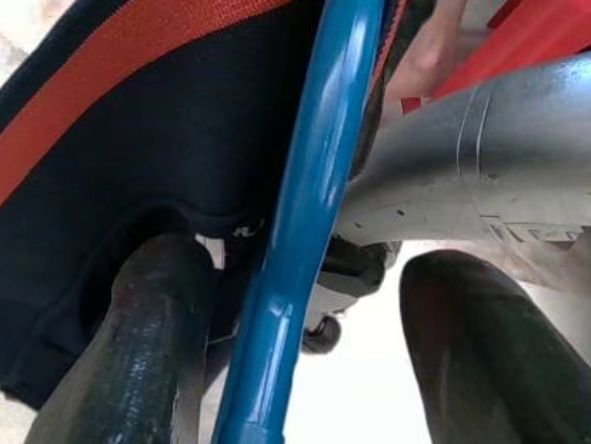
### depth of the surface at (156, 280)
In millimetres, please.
80 millimetres.

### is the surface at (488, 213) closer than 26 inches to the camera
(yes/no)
Yes.

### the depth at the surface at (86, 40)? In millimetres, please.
105 millimetres.

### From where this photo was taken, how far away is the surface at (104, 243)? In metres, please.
0.140 metres.

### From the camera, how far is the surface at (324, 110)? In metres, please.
0.094 metres.

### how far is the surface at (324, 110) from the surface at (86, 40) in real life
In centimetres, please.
4.7 centimetres.

